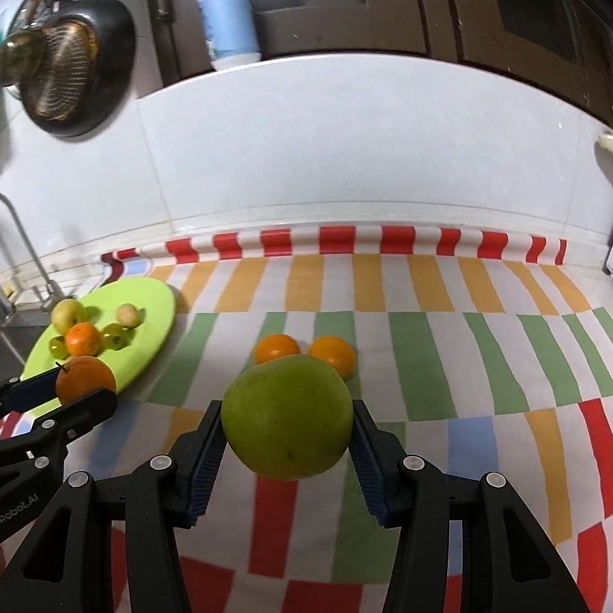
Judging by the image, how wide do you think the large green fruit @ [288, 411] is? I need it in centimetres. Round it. About 4 cm
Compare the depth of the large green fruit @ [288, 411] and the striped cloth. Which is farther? The striped cloth
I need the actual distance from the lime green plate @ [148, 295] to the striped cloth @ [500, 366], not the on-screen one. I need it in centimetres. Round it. About 38 cm
